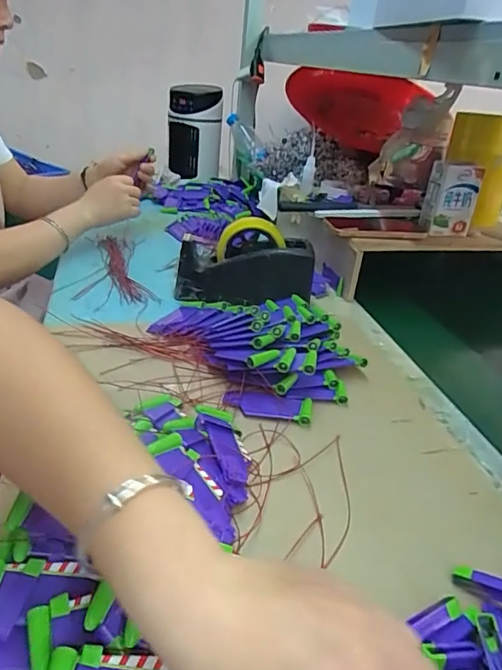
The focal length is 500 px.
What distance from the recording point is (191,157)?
117.2 cm

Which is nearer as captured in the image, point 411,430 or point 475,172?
point 411,430

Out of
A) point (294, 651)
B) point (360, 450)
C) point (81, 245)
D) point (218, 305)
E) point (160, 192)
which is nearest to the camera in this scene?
point (294, 651)

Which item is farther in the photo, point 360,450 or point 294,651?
point 360,450

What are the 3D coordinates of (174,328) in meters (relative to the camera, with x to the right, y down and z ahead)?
(-0.092, -0.009, 0.599)

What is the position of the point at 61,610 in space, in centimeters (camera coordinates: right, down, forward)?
(-10.6, 15.4, 28.0)

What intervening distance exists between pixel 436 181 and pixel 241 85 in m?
0.580

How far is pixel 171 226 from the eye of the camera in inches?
36.01

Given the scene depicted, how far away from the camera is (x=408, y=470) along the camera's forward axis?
45.6cm

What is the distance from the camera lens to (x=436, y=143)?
907 mm

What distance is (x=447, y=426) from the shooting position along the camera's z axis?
1.663 ft

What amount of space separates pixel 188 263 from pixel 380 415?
327 millimetres

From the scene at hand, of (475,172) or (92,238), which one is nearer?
(475,172)

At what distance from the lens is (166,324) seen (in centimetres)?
60.8

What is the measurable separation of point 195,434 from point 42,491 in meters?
0.161

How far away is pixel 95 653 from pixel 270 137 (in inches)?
40.71

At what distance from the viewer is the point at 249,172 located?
1.098m

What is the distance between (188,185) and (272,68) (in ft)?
1.011

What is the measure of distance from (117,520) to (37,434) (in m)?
0.081

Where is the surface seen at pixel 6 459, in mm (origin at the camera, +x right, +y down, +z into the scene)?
(-138, 70, 279)

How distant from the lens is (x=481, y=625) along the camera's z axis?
312 mm

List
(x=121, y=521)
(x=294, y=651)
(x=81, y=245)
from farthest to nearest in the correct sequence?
(x=81, y=245) → (x=121, y=521) → (x=294, y=651)

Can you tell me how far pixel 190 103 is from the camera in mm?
1051
